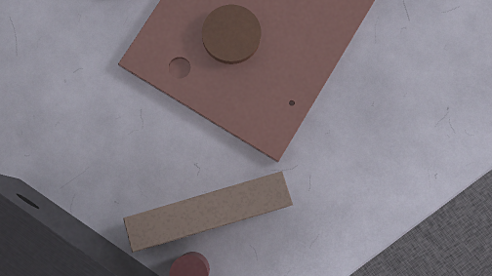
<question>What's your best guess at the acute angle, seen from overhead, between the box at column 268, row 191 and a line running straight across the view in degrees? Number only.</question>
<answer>17</answer>
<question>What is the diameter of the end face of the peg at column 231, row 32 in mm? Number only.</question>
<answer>49</answer>
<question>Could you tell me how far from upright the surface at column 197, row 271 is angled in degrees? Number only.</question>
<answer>90</answer>
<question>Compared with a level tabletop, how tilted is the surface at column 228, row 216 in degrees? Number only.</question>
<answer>0</answer>
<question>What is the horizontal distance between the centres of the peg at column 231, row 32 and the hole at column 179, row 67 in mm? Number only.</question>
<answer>51</answer>
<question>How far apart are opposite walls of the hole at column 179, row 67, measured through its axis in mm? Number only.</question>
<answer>19</answer>
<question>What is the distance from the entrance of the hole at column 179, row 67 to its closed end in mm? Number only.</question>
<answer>6</answer>
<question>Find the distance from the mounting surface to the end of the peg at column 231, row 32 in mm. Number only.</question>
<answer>10</answer>
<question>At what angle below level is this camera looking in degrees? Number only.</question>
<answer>82</answer>
